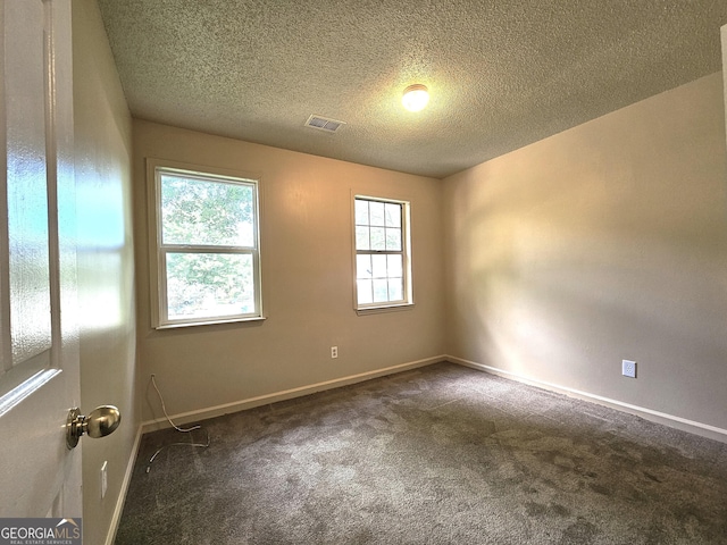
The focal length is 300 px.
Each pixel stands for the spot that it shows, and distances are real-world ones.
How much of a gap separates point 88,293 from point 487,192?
3677 millimetres

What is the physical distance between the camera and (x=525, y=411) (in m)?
2.62

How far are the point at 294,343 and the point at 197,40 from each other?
8.05 ft

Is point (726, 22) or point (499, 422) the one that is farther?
point (499, 422)

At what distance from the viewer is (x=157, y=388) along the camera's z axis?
246 cm

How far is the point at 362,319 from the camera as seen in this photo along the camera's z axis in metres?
3.53

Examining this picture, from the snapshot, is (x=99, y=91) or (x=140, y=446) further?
(x=140, y=446)

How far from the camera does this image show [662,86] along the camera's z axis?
2.20 m

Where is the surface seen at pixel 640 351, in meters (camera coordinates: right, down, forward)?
(2.23, 0.64, 2.44)

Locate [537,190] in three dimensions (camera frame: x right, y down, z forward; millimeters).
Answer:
(1783, -842, 3100)

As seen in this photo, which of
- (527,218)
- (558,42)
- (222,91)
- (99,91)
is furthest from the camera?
(527,218)

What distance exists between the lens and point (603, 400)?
105 inches

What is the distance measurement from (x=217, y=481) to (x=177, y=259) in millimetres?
1742

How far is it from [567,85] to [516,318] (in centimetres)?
219

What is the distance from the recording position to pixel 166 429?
2.45 metres

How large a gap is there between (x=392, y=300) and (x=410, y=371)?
91cm

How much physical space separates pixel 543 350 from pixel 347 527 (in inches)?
100

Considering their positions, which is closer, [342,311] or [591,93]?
[591,93]

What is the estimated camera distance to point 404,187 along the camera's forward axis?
3.92m

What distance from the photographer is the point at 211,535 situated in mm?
1448

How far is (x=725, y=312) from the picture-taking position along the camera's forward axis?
6.75 feet

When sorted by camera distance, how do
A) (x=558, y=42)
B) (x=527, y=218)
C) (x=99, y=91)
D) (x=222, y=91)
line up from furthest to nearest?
(x=527, y=218) → (x=222, y=91) → (x=558, y=42) → (x=99, y=91)

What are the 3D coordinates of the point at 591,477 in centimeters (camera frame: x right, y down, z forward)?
(133, 120, 177)
